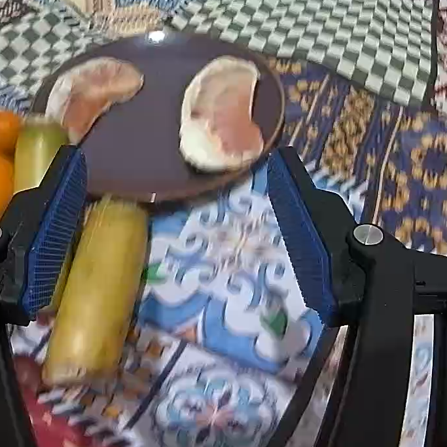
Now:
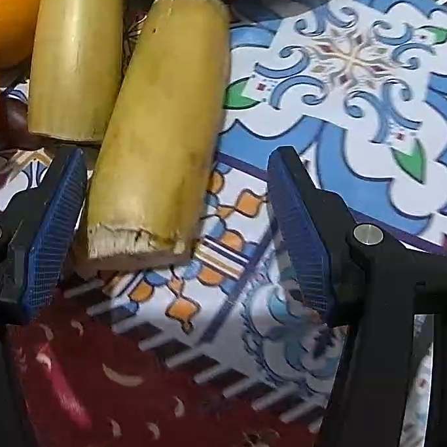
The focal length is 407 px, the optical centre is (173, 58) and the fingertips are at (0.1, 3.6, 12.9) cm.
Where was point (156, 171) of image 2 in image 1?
[90, 335]
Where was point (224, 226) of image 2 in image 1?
[138, 363]
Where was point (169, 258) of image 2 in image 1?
[103, 382]
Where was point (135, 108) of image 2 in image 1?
[77, 294]
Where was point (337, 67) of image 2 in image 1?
[228, 252]
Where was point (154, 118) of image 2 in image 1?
[89, 302]
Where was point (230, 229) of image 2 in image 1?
[142, 365]
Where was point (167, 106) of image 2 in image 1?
[97, 294]
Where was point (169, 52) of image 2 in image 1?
[99, 257]
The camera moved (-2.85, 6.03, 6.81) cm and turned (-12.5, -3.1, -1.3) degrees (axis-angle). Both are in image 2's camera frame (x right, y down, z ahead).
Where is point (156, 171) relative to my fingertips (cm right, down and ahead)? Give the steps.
In image 1: (90, 335)
Lens distortion: too large to triangulate
Depth by eye ≈ 11.7 cm
Right of the camera ≈ -0.5 cm
Down from the camera ≈ 3.4 cm
From the fingertips = (right, down, depth) - fingertips = (-0.5, 3.4, 11.7) - (0.1, 3.6, 12.9) = (-0.6, -0.2, -1.2) cm
Between the fingers? yes
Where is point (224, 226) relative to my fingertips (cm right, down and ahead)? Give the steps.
In image 1: (138, 363)
Lens distortion: too large to triangulate
Depth by eye ≈ 12.8 cm
Right of the camera ≈ 1.7 cm
Down from the camera ≈ 5.6 cm
From the fingertips = (right, down, depth) - fingertips = (1.7, 5.6, 12.8) - (0.1, 3.6, 12.9) = (1.6, 2.0, -0.1) cm
Between the fingers? no
